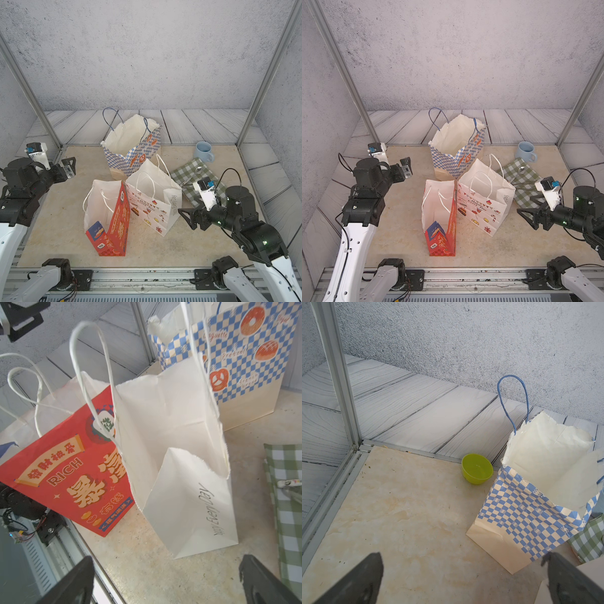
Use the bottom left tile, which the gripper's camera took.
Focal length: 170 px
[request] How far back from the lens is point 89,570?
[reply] 88 mm.
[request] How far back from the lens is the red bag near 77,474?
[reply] 310 mm.
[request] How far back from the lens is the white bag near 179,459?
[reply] 173 mm.
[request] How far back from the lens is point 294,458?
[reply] 344 mm.
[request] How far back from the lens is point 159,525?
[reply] 221 mm.
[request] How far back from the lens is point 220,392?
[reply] 387 mm.
